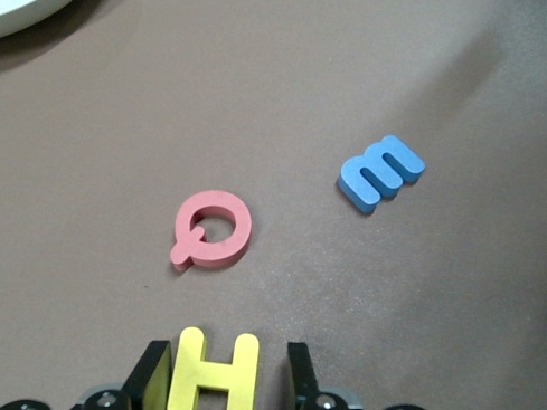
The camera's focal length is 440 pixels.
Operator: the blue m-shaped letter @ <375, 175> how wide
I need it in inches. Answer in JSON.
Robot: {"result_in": 1}
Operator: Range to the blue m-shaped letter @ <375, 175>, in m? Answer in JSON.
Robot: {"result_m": 0.19}
